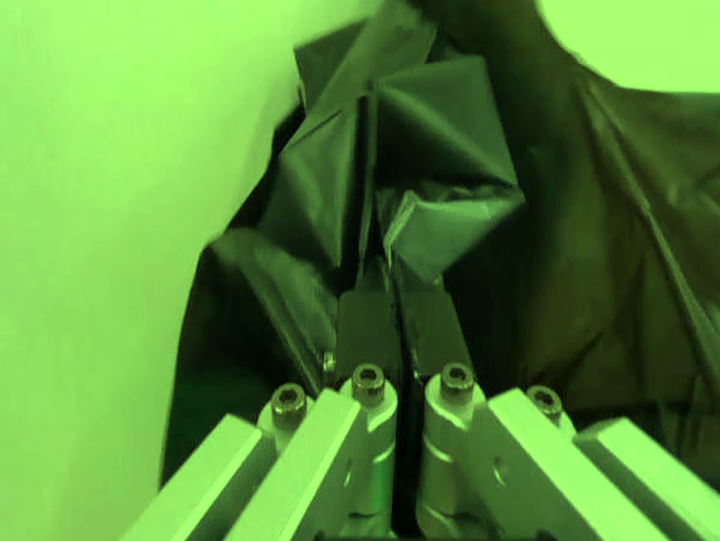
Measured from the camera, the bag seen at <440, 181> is 144 millimeters away.
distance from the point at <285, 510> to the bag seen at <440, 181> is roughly 106 millimeters
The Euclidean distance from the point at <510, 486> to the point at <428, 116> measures 100 millimeters.
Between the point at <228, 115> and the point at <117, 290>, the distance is 151 millimeters.
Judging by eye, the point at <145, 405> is 383 millimeters from the camera.
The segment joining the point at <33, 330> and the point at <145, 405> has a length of 108 millimeters.
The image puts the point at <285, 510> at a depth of 63 millimeters.
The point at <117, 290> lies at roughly 339 millimeters from the camera.
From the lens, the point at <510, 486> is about 74 millimeters away.
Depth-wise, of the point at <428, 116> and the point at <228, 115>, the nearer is the point at <428, 116>.
